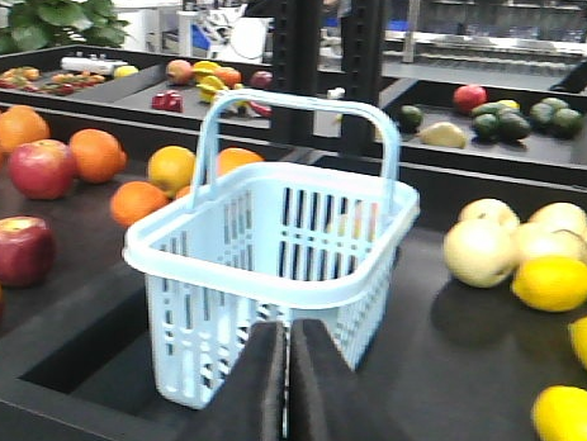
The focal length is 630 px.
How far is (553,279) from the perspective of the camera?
0.702m

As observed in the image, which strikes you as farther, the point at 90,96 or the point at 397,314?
the point at 90,96

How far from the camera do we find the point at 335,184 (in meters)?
0.676

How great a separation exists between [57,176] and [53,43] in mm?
2109

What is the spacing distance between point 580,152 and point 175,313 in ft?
3.374

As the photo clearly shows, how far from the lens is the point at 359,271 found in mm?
456

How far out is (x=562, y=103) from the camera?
5.190 feet

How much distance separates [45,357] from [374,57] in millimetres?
726

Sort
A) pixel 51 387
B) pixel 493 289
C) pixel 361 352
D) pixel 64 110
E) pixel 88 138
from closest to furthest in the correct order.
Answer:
pixel 51 387
pixel 361 352
pixel 493 289
pixel 88 138
pixel 64 110

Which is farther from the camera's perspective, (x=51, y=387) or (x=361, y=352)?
(x=361, y=352)

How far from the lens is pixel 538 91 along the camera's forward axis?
5.382 feet

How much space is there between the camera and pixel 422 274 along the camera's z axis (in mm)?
804

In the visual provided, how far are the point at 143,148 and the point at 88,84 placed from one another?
0.678 metres

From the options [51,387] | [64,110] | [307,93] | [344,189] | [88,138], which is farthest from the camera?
[64,110]

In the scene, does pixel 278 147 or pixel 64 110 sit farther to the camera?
pixel 64 110

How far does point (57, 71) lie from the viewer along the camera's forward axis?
78.73 inches

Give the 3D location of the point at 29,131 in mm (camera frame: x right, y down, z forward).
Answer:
(-483, -164, 1144)

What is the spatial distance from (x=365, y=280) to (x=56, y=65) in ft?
6.116

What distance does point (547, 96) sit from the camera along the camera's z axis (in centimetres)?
164.3

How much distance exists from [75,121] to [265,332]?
120.1 centimetres

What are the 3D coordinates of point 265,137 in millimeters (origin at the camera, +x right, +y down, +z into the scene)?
(-55, -161, 1207)

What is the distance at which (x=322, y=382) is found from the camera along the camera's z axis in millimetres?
93

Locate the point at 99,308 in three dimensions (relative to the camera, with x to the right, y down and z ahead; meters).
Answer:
(-0.171, 0.077, 0.551)
